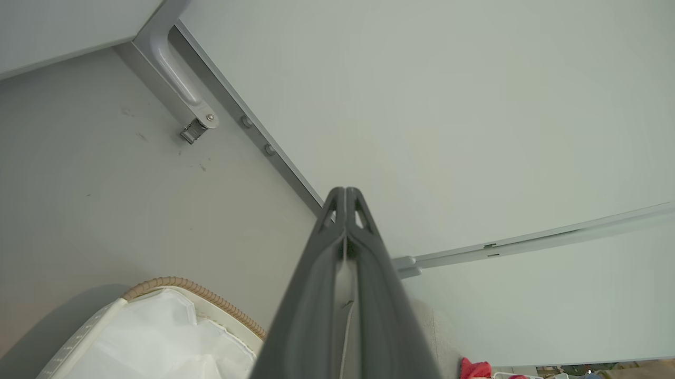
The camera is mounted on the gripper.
How much distance separates the camera from the surface at (432, 278)?
Answer: 94.9 cm
In this picture, how far from the camera is the surface at (432, 30)?
Answer: 46.5 cm
What's the camera's distance to the surface at (558, 89)?
Answer: 48.0 cm
Judging by depth only, is the surface at (607, 304) nearer to the viewer than the surface at (369, 62)?
Answer: No
